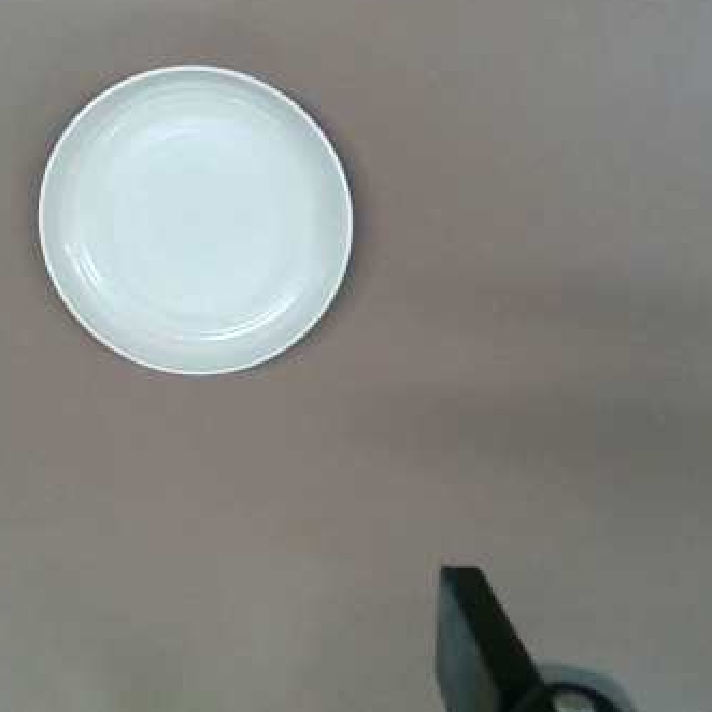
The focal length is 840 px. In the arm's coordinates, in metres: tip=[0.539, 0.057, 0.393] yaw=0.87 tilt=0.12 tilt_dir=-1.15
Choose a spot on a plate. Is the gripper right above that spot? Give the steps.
Plate: pixel (196, 203)
Where the gripper would land: (266, 236)
Offset right in the picture ~ -0.045 m
Offset up in the picture ~ 0.022 m
Picture right, in the arm's axes = (cos(yaw), sin(yaw)) = (cos(0.87), sin(0.87)) = (0.645, 0.764)
Picture up, in the arm's axes = (-sin(yaw), cos(yaw)) = (-0.764, 0.645)
Move = offset right * picture right + offset up * picture up = -0.045 * (0.645, 0.764) + 0.022 * (-0.764, 0.645) = (-0.046, -0.020) m
Target = tip + move = (0.539, 0.057) + (-0.046, -0.020) = (0.493, 0.037) m
Length of the move = sqrt((-0.046)**2 + (-0.020)**2) = 0.050 m
Lined up (within 0.02 m)? 0.050 >= 0.02, so no
